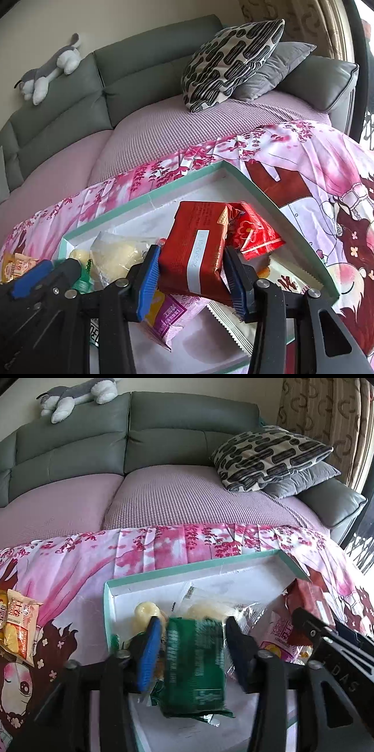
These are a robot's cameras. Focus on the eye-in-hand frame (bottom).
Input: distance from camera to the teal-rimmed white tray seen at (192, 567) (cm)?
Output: 24.4 cm
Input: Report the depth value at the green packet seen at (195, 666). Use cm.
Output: 9.0 cm
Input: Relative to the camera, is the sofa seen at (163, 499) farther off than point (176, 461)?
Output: no
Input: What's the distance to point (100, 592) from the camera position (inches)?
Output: 9.0 in
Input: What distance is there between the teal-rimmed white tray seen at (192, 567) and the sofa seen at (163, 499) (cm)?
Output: 28.4 cm
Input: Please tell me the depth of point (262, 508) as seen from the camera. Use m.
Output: 0.459 m
